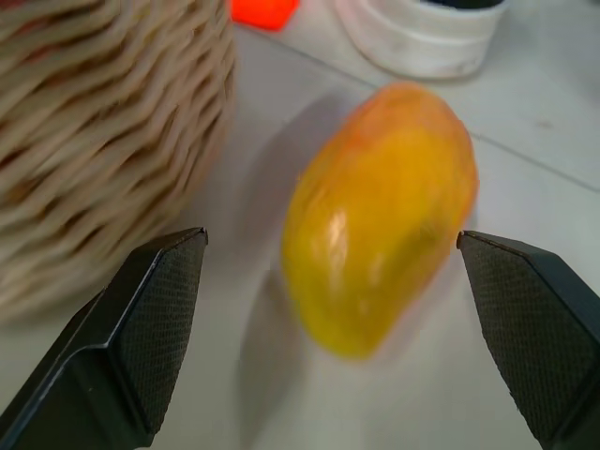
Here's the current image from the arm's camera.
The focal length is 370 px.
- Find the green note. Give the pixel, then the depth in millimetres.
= Green note not visible.
- Which object lies further away from the lens, the surface at (359, 88) or the mango?
= surface at (359, 88)
